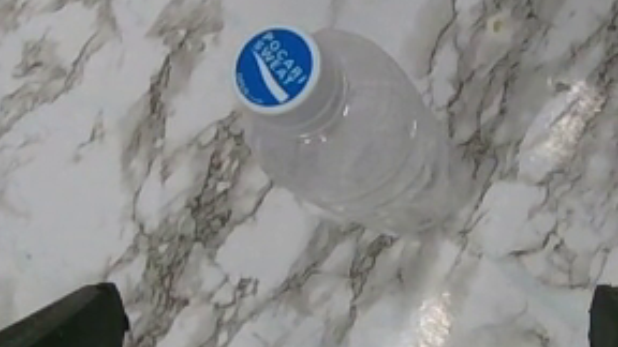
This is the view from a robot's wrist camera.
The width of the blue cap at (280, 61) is 2.5 cm.
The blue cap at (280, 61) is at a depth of 25.1 cm.
